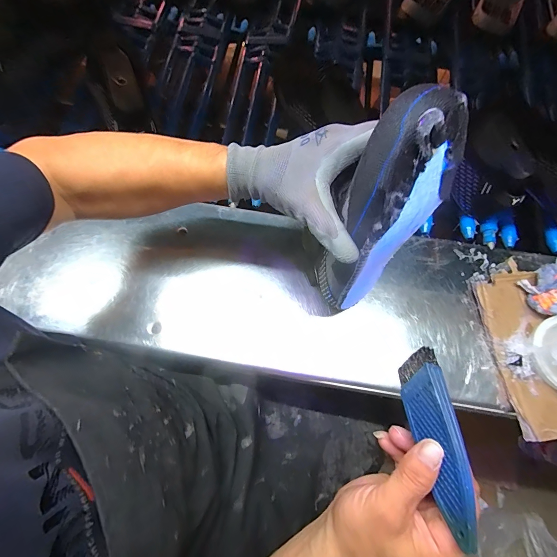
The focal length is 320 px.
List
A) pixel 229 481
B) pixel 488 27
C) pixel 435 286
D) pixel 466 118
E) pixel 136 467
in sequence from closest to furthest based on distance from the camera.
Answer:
pixel 466 118
pixel 136 467
pixel 229 481
pixel 435 286
pixel 488 27

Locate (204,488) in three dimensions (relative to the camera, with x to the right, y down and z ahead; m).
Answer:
(-0.081, 0.229, 0.351)

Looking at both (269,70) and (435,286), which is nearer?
(435,286)

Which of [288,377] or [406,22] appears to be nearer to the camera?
[288,377]

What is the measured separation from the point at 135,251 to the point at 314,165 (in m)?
0.31

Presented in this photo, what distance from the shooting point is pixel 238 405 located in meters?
0.46

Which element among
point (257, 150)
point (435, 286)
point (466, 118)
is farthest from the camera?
point (435, 286)

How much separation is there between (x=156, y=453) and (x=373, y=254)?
26.7cm

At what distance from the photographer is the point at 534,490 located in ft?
3.33

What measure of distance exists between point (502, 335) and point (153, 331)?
458 millimetres

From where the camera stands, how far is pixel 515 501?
0.99m

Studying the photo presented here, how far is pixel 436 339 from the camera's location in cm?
41.5

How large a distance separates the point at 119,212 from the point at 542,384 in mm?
540

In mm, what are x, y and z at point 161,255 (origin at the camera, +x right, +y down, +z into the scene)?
(-169, -34, 467)

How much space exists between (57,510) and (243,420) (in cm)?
28.4

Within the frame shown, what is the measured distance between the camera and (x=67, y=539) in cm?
19.0

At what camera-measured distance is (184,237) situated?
474 millimetres

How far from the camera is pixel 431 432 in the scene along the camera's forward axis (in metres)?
0.24

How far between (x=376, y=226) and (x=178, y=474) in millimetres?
292

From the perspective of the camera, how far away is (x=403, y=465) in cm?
23.4

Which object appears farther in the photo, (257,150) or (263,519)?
(263,519)

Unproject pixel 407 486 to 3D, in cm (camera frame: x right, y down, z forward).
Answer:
(9.2, 14.9, 22.6)

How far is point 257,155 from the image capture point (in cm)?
29.7
